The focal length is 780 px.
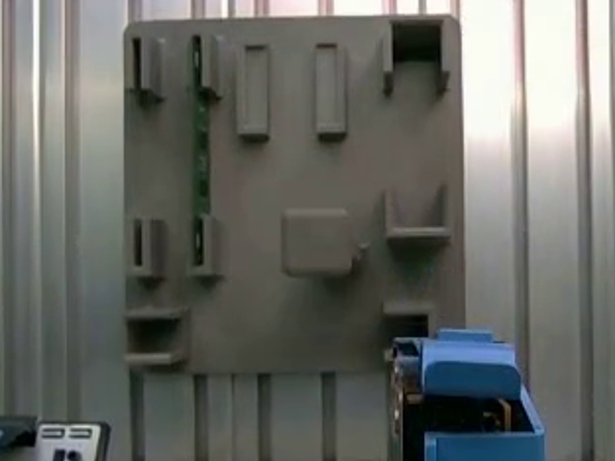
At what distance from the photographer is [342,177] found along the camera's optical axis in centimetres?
47.6

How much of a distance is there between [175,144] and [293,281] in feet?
0.36

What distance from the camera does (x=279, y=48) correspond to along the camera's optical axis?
19.19 inches

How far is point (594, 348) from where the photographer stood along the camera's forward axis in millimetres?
457

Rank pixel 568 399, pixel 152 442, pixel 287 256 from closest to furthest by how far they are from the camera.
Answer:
pixel 287 256
pixel 568 399
pixel 152 442

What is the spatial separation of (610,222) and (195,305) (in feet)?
0.85

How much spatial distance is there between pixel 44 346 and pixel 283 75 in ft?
0.73

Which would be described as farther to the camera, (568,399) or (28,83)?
(28,83)

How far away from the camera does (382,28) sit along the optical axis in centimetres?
48.2

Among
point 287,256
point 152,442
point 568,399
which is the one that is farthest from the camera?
point 152,442

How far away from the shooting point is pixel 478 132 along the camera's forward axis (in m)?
0.48

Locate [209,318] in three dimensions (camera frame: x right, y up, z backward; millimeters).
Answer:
(-59, -54, -480)

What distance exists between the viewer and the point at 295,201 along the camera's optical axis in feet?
1.57

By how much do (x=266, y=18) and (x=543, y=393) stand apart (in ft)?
0.94

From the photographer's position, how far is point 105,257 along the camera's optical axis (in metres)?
0.50

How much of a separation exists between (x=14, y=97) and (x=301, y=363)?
9.65 inches

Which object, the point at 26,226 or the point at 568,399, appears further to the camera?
the point at 26,226

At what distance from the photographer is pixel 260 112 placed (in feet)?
1.57

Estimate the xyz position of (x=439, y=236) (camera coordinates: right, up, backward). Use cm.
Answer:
(7.4, -0.3, -43.5)

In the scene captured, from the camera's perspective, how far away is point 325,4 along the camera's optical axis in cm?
50.0

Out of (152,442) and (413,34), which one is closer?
(413,34)

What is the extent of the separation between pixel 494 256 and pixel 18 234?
0.969ft

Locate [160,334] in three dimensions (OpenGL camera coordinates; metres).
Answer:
(-0.085, -0.061, -0.463)
